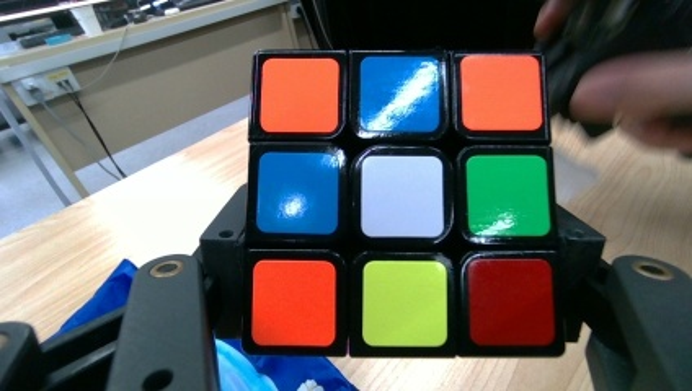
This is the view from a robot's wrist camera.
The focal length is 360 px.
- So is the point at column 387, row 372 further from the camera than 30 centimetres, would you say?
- no
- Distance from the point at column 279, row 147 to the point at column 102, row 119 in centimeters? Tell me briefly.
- Looks like 157.4 centimetres.
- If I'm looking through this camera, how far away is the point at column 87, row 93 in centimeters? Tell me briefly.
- 127.6 centimetres from the camera.
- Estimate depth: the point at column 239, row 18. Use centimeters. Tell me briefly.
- Looks like 159.2 centimetres.
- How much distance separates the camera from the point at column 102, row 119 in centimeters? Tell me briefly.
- The camera is 132.9 centimetres from the point at column 102, row 119.
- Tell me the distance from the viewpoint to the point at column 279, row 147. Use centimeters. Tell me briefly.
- I'd say 7.4 centimetres.
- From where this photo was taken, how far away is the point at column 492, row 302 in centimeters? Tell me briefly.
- That's 6.7 centimetres.
